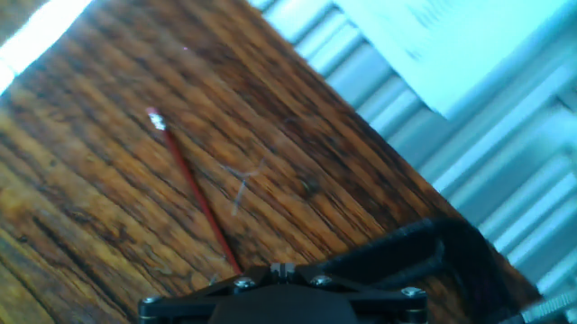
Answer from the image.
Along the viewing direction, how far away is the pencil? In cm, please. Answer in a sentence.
The estimated depth of the pencil from the camera is 35 cm.

